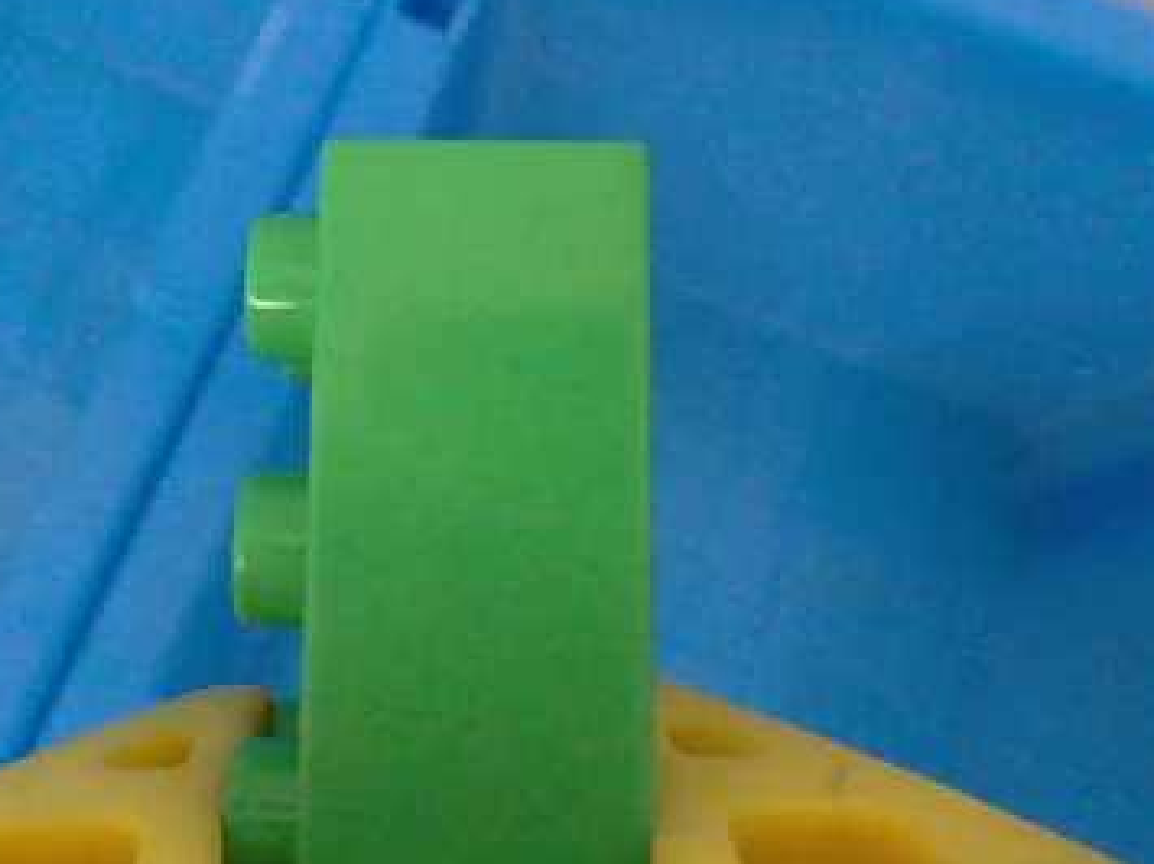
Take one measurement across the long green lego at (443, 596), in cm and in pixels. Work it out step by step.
Physical size ~ 2.5 cm
Endpoints: (238, 596), (648, 596)
Apparent size = 648 - 238 = 410 px
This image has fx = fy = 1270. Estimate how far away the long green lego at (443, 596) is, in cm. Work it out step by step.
Distance from the camera = focal length * physical size / apparent size = 1270 * 2.5 / 410 = 7.7 cm
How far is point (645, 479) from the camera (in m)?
0.07
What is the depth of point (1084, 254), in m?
0.20
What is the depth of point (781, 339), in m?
0.26
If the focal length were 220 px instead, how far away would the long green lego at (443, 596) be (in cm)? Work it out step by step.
Distance from the camera = focal length * physical size / apparent size = 220 * 2.5 / 410 = 1.3 cm
